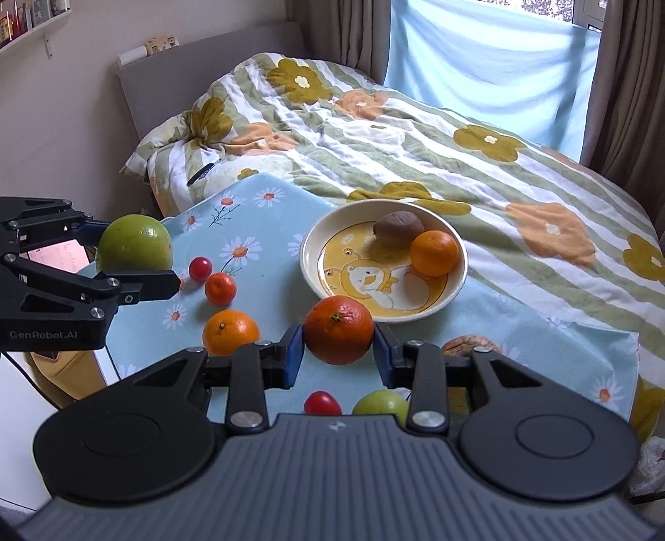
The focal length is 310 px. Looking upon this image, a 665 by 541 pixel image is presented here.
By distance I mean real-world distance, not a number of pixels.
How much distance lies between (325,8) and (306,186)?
122.8 centimetres

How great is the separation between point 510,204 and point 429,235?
1.839 ft

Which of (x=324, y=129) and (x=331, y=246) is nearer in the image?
(x=331, y=246)

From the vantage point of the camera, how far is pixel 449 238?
1.123 ft

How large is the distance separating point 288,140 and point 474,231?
72.4cm

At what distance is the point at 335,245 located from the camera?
1.315 feet

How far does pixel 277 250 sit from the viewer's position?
1.356 feet

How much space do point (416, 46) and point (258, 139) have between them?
1.013 meters

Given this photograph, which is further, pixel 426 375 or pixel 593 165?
pixel 593 165

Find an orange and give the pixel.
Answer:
(434, 253)

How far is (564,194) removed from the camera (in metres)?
0.769

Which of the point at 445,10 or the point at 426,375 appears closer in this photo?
the point at 426,375

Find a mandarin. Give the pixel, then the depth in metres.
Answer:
[220,288], 0.335 metres

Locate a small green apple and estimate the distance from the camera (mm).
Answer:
(380, 404), 224 mm

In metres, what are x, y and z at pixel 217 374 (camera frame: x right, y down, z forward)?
(-0.037, 0.036, 0.086)

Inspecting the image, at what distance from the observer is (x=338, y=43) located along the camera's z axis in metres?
1.393

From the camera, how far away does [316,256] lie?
0.383 meters

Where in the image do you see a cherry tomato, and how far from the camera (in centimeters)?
(200, 269), 36.7 centimeters

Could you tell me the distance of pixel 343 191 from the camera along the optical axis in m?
0.802

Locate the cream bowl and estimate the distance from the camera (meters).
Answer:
[307, 258], 0.362 meters

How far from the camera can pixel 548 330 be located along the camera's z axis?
301mm

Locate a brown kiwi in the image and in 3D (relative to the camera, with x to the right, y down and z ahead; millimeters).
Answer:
(398,228), at (77, -35, 376)

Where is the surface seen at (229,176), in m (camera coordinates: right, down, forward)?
(-0.317, -0.239, 0.861)
